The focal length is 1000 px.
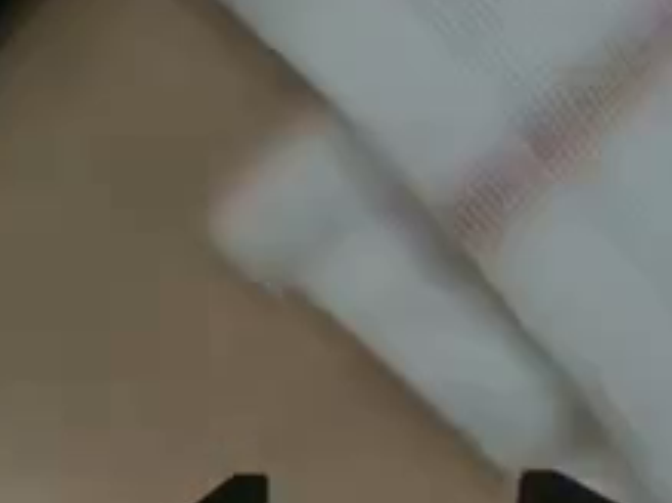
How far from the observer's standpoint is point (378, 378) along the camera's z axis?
0.127 metres

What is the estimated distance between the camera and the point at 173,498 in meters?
0.125

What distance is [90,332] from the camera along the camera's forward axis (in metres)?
0.122

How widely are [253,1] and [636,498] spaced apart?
0.081 meters

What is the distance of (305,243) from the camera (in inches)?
4.89

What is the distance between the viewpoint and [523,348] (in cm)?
12.8

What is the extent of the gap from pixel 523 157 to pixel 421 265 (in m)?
0.018

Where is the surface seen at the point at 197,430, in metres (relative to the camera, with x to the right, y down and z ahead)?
(-0.018, 0.023, 0.124)

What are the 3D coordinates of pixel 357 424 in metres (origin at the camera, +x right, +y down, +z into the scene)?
(0.003, 0.022, 0.127)

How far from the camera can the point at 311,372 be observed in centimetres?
12.5

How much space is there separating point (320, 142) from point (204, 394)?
3.4 cm

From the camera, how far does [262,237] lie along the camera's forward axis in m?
0.124

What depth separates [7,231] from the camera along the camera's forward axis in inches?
4.73

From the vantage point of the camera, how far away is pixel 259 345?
0.124 metres

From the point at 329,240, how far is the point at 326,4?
0.028 meters

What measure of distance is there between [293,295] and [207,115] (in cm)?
2.4

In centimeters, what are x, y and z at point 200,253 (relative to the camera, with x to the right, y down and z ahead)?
(-1.7, 0.0, 12.3)
